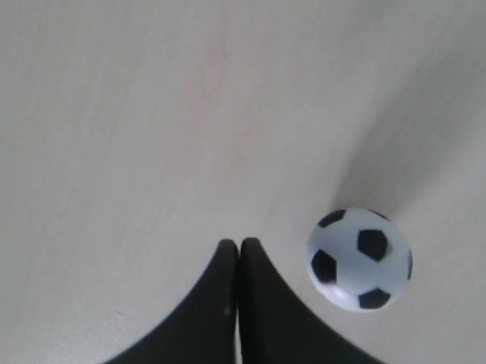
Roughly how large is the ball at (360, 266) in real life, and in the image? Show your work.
Actual size ~ 3.3 cm
Edges: (360, 208), (360, 312)
Size in pixels = 312 - 208 = 104 px
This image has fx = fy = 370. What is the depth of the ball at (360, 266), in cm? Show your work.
Depth = focal length * actual size / size in pixels = 370 * 3.3 / 104 = 11.7 cm
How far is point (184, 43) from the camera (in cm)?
13.2
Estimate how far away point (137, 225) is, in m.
0.156
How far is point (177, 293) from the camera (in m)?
0.165
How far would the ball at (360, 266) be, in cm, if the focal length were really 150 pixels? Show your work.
Depth = focal length * actual size / size in pixels = 150 * 3.3 / 104 = 4.8 cm
